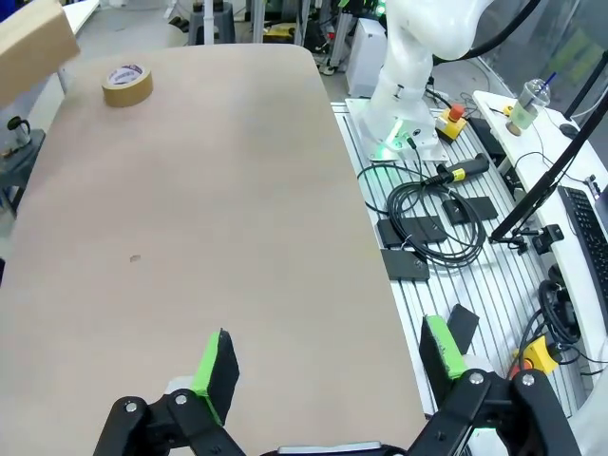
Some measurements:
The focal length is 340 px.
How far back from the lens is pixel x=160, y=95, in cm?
About 63.3 cm.
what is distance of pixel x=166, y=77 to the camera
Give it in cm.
I'd say 66.8 cm.
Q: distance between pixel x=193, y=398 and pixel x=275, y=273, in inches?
I'd say 14.4 in.
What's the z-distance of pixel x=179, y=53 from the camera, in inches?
Depth: 28.6 in.
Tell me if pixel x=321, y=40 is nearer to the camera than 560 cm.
yes
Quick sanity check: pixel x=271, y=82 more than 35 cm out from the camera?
yes
